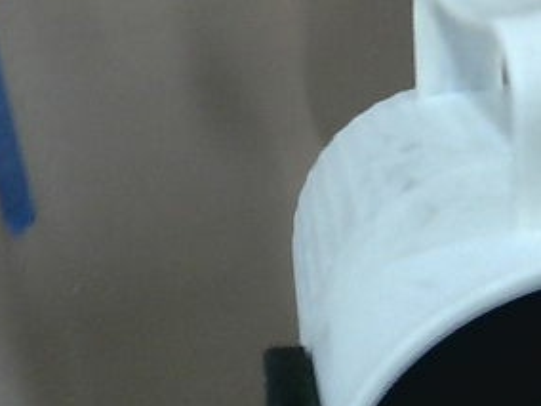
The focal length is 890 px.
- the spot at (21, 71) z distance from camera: 25.7 centimetres
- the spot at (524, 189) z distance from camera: 12.8 centimetres
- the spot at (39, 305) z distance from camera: 27.4 centimetres
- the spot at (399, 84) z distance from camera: 26.8 centimetres
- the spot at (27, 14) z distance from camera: 25.4 centimetres
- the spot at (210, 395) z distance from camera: 13.8 centimetres
